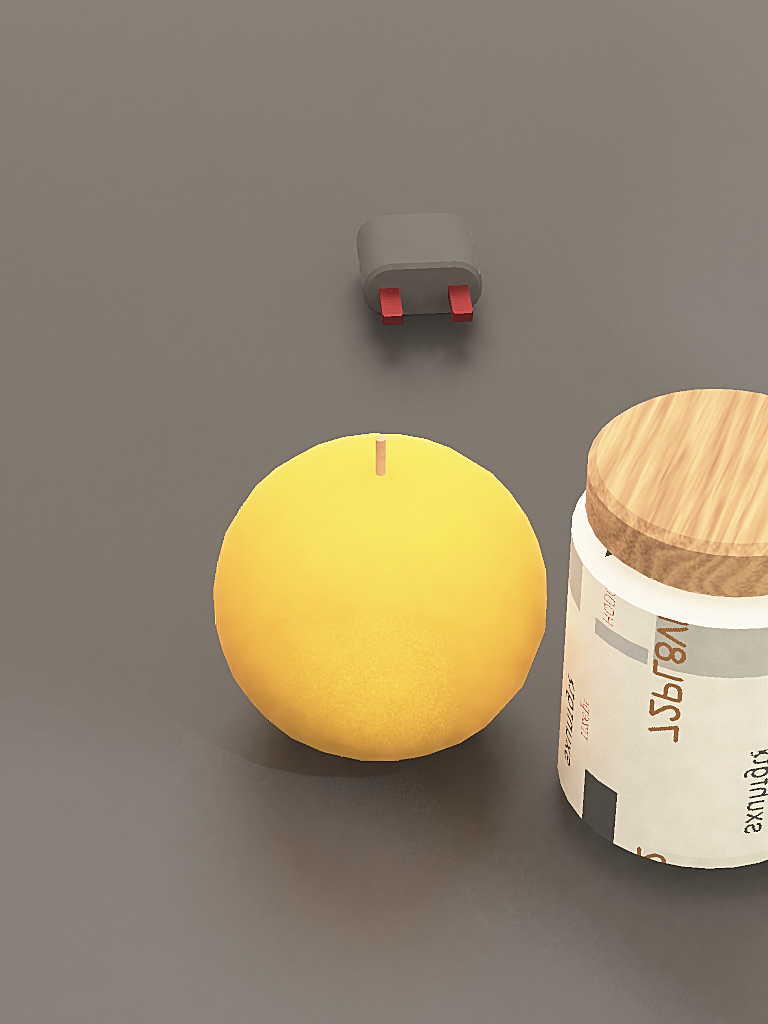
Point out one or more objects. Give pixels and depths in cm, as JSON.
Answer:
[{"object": "plug", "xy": [419, 266], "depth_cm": 78.7}]

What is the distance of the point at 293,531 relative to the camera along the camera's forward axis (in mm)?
593

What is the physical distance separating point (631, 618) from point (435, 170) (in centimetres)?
35.0

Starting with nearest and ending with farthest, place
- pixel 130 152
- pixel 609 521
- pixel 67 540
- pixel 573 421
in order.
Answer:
1. pixel 609 521
2. pixel 67 540
3. pixel 573 421
4. pixel 130 152

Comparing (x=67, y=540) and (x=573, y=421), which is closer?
(x=67, y=540)

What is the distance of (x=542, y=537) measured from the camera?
27.80 inches

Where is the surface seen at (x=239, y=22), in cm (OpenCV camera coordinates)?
(-5.6, -19.0, 96.8)

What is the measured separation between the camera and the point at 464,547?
0.590 metres

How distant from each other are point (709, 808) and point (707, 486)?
79 mm

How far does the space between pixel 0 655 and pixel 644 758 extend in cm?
18.5

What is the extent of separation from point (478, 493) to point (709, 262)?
0.821 feet

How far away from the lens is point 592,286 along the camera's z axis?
2.669 ft

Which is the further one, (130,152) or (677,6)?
(677,6)

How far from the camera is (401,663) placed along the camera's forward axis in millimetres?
585

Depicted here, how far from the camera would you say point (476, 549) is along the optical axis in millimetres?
592

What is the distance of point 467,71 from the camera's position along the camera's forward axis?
3.067ft

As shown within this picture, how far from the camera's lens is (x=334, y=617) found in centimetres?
58.4

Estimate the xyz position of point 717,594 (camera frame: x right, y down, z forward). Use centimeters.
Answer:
(7.3, 1.8, 54.7)
